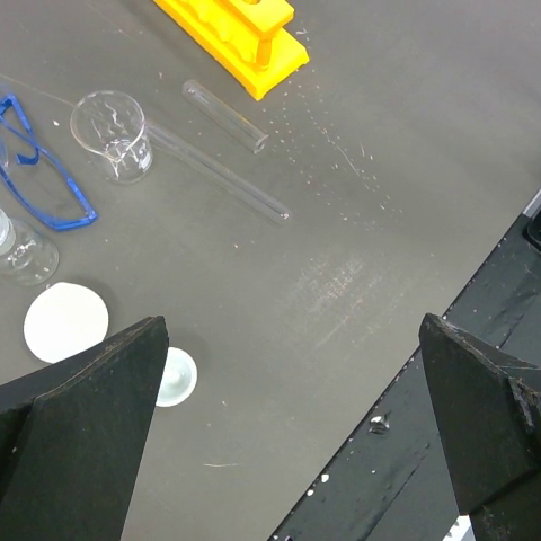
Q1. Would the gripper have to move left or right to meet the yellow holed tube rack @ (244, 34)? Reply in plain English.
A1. left

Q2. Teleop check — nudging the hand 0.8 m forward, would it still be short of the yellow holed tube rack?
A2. no

